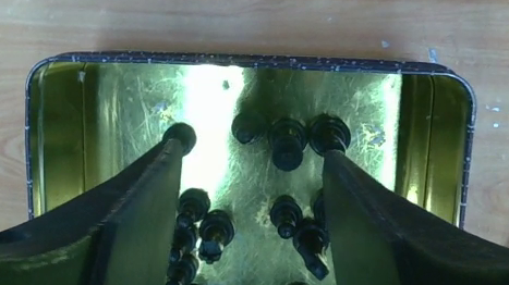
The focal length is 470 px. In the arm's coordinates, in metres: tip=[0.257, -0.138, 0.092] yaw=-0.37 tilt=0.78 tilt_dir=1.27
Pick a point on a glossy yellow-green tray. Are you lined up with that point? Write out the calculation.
Glossy yellow-green tray: at (107, 99)
Going straight down, the gripper lands at: (262, 122)
Gap right in the image: about -0.076 m
Gap up in the image: about 0.009 m
Image right, in the arm's axes = (cos(yaw), sin(yaw)) = (cos(-0.37), sin(-0.37)) = (0.932, -0.362)
Image up, in the arm's axes = (-sin(yaw), cos(yaw)) = (0.362, 0.932)
Move = gap right * image right + gap up * image up = -0.076 * (0.932, -0.362) + 0.009 * (0.362, 0.932) = (-0.068, 0.036) m
Target = tip + move = (0.257, -0.138) + (-0.068, 0.036) = (0.189, -0.102) m
Length of the move = sqrt((-0.068)^2 + 0.036^2) = 0.077 m
Lined up (within 0.02 m)? 0.077 >= 0.02, so no
